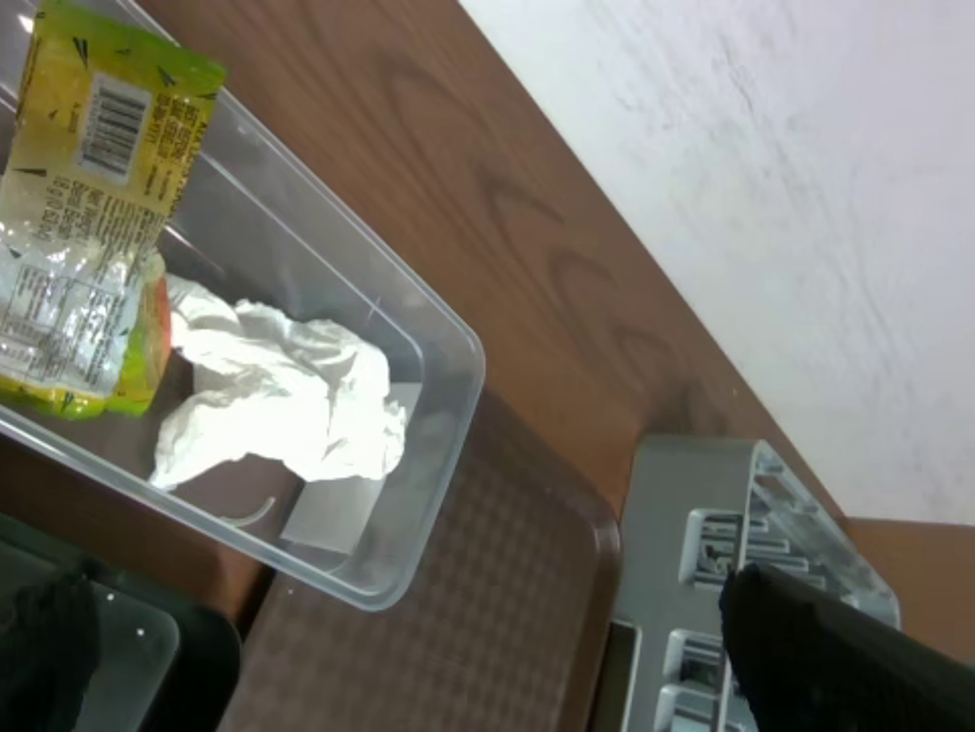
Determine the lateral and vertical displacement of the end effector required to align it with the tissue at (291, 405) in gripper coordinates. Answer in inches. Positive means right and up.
-1.9, -2.7

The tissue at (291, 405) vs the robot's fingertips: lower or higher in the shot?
higher

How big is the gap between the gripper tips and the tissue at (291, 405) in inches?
7.8

